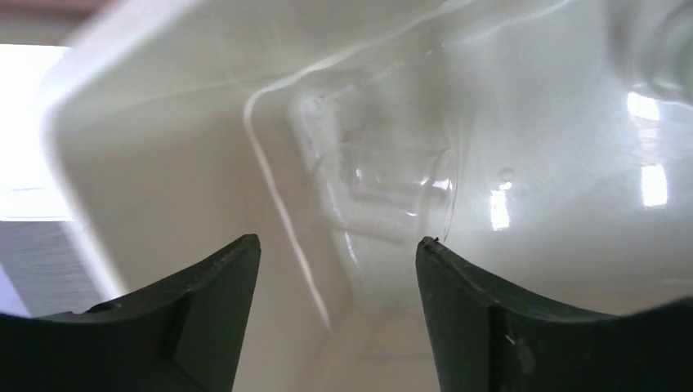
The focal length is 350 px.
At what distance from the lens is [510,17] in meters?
0.169

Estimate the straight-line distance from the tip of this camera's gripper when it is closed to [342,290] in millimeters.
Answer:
118

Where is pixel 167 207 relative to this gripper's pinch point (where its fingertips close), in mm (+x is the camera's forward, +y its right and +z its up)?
(5, -73, 15)

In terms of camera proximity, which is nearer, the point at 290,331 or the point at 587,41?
the point at 587,41

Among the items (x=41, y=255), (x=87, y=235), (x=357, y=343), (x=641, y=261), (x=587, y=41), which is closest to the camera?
(x=87, y=235)

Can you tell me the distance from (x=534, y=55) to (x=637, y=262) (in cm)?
12.2

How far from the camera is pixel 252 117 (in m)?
0.201

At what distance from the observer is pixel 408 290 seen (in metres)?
0.251

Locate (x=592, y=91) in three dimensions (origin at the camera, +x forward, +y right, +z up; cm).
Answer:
(16.9, 12.1, 5.3)

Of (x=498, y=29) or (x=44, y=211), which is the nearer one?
(x=498, y=29)

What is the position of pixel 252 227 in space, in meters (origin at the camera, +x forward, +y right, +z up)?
(0.195, -0.049, -0.015)

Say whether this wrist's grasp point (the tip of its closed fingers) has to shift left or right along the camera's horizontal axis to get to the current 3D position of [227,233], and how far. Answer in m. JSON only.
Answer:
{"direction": "left", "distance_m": 0.055}

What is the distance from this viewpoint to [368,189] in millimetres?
236

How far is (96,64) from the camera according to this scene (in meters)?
0.100

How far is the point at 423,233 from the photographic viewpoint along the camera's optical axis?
231 mm

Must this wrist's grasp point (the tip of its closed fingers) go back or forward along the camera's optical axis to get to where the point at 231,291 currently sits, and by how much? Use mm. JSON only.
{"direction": "back", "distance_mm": 34}

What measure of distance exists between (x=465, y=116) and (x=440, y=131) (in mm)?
16

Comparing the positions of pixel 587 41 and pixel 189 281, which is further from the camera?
pixel 587 41

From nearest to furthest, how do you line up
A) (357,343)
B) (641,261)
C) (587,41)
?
1. (587,41)
2. (641,261)
3. (357,343)

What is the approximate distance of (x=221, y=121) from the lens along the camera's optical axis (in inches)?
7.17

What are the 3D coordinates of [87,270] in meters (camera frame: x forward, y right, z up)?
(0.439, -0.320, -0.088)

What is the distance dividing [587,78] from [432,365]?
0.575ft

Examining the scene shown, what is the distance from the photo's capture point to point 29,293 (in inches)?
21.17

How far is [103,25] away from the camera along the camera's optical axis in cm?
9.5

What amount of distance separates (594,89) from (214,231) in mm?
197

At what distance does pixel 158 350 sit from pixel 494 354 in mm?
69

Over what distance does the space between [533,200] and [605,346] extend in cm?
16.7
